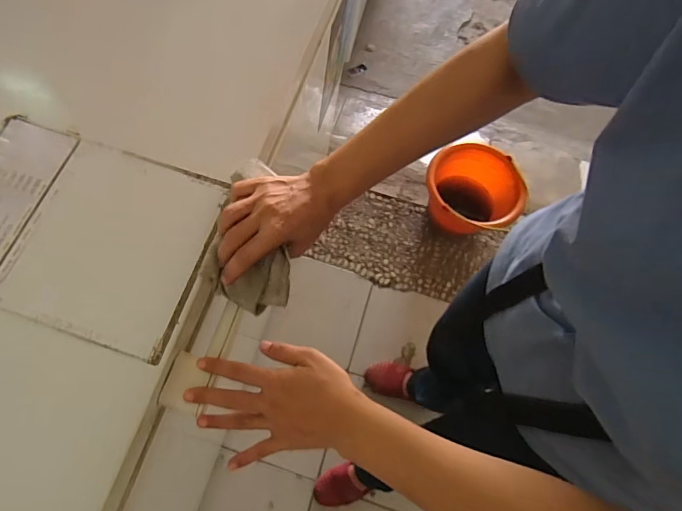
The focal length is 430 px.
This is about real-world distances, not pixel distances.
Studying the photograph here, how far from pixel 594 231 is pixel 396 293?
1110 mm

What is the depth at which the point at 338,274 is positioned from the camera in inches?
55.14

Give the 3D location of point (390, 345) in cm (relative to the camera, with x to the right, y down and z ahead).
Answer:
(15.1, 28.0, 135.7)

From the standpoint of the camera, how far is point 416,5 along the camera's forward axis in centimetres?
212.1

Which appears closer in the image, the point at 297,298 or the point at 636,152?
the point at 636,152

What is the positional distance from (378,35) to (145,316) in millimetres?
1828

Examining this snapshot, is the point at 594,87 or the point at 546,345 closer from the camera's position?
the point at 594,87

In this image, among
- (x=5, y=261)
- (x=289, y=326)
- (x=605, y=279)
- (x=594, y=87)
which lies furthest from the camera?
(x=289, y=326)

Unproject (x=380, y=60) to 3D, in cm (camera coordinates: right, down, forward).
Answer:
(17.1, -86.7, 193.2)

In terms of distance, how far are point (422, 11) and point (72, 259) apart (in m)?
2.094

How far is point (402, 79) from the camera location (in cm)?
188.5

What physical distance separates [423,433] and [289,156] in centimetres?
121.0

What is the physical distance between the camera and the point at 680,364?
0.259m

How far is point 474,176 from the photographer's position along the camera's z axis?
142.8 cm

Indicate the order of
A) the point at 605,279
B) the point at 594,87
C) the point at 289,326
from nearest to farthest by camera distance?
1. the point at 605,279
2. the point at 594,87
3. the point at 289,326

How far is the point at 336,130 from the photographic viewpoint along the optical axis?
168.2 centimetres

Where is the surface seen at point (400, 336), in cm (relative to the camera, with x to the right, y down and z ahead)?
(18.1, 25.5, 137.1)

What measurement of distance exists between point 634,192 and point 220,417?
389 millimetres

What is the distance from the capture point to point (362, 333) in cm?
135.5

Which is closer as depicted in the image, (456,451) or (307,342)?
(456,451)

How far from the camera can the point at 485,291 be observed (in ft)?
1.854

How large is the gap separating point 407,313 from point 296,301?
14.03 inches

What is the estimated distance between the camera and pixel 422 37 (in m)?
2.045
